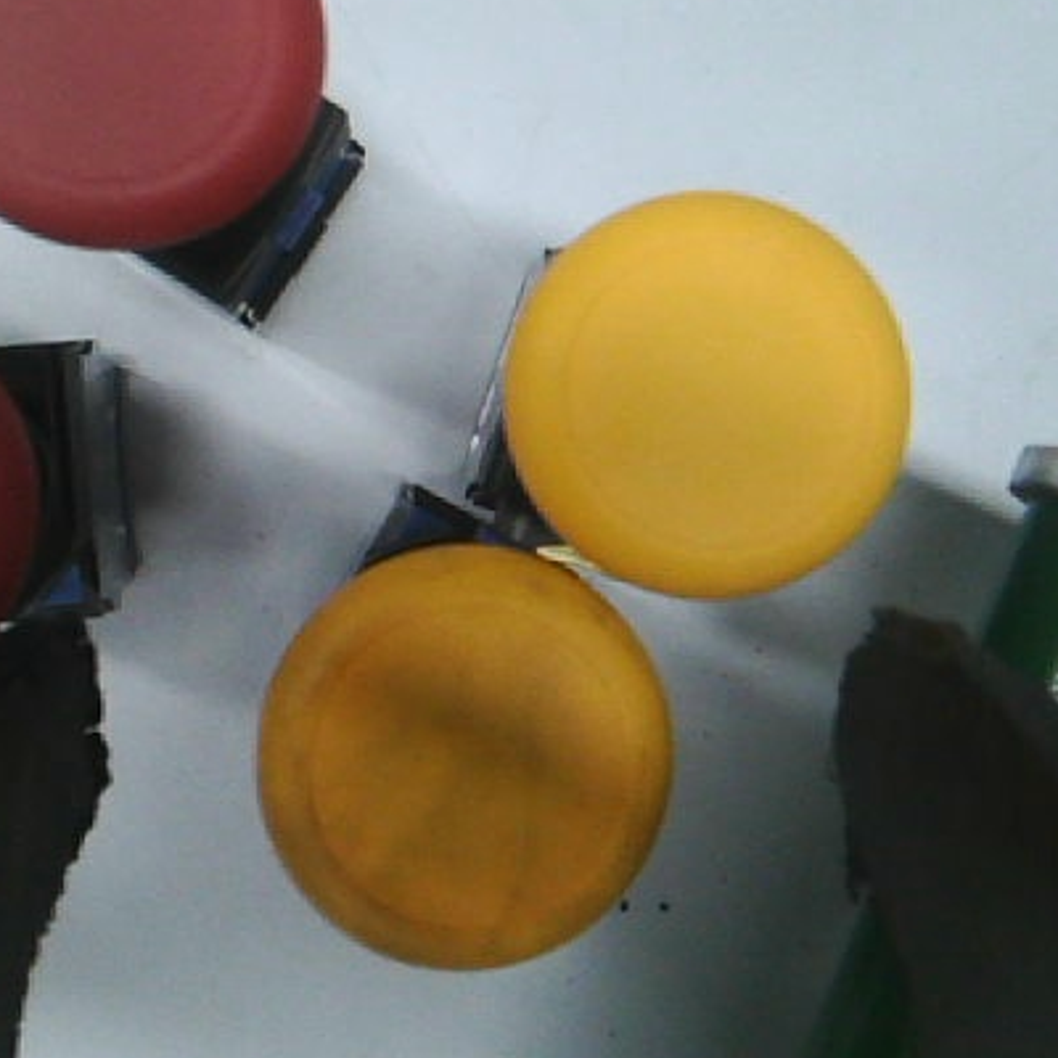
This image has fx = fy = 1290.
What gripper opening do I need for the yellow button at (464, 768)?

3.7 cm

Distance of the red button at (112, 35) from the lens?

11.6 cm

Let me check the distance from the yellow button at (464, 768) to the red button at (112, 35).

7.3 cm

